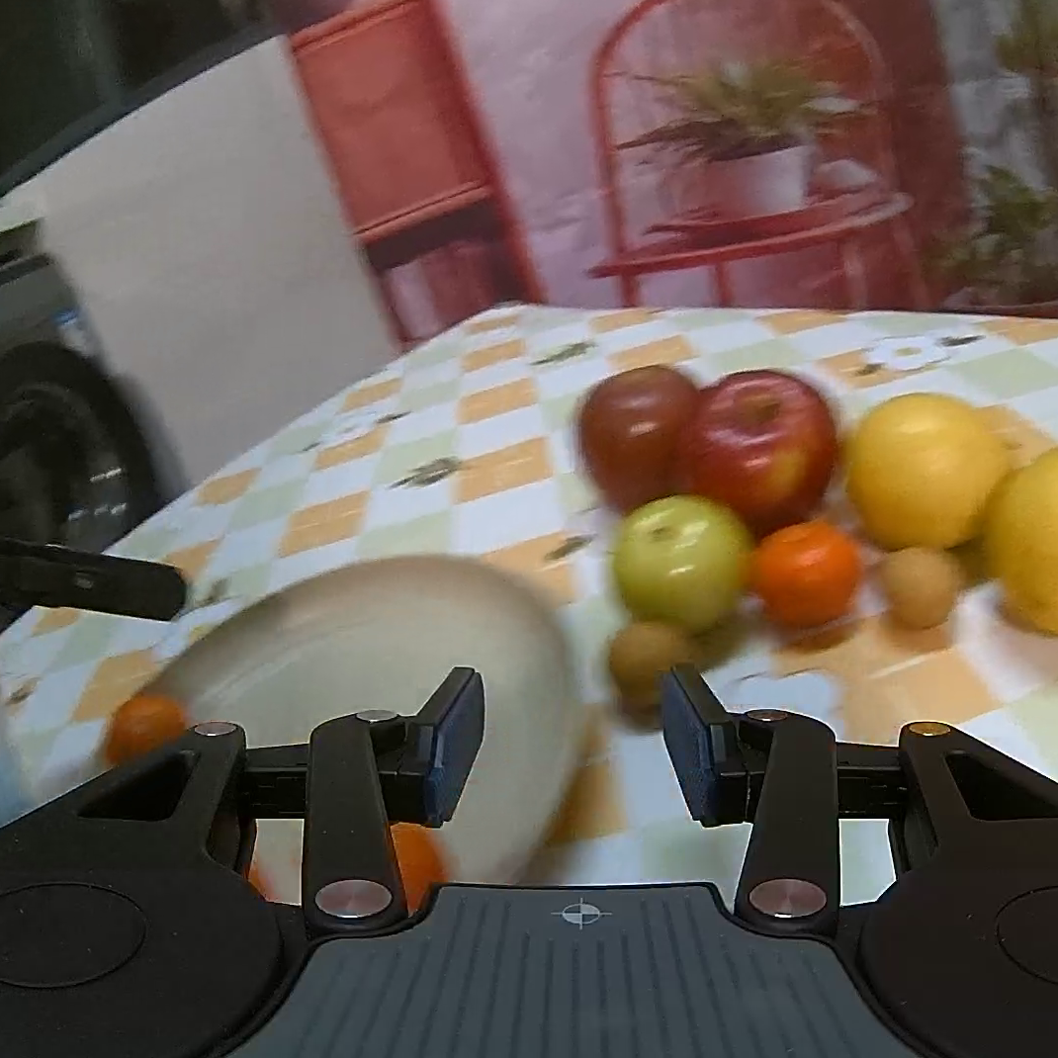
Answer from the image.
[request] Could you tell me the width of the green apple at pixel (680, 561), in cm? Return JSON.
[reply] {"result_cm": 4}
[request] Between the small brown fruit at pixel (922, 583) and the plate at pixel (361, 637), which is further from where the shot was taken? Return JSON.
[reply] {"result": "plate"}
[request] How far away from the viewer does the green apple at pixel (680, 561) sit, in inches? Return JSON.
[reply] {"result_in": 9}
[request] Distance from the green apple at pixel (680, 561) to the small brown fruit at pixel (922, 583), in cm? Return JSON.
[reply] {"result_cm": 7}
